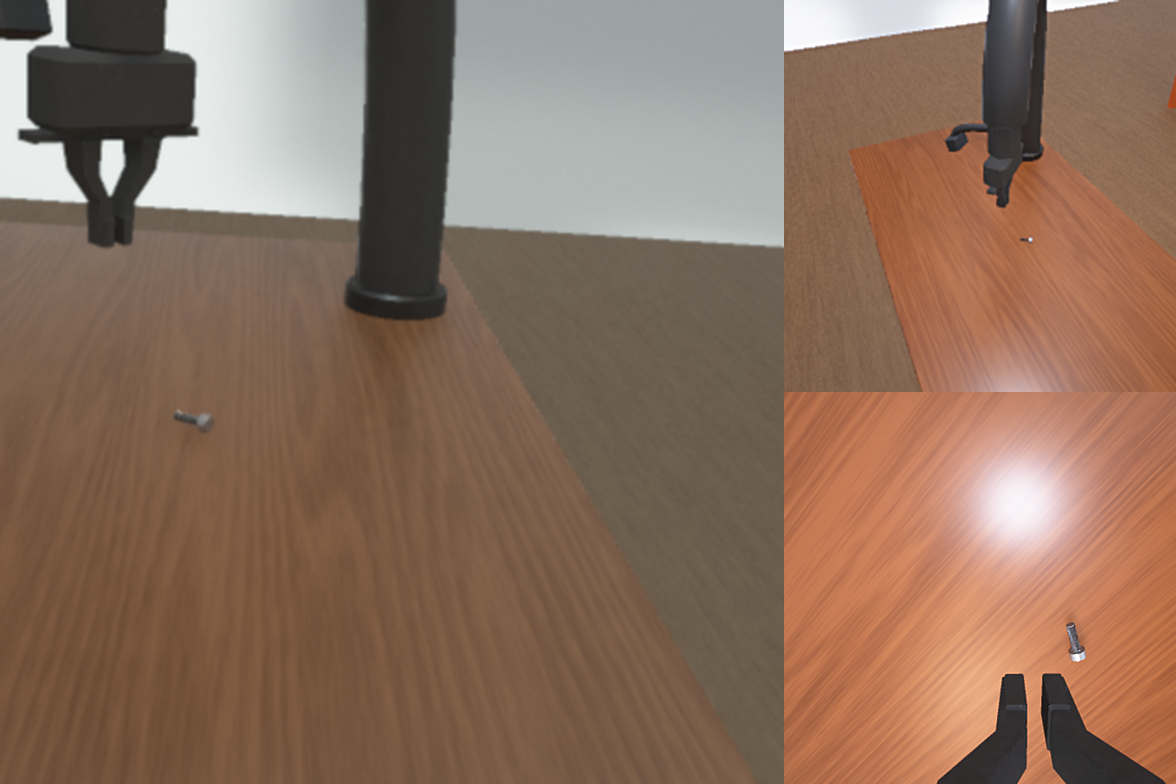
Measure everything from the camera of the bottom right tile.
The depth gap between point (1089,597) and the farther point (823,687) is 0.036 m.
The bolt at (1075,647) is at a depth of 0.235 m.
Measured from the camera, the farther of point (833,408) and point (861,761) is point (861,761).
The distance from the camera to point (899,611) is 0.243 m.
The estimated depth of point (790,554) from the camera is 0.235 m.
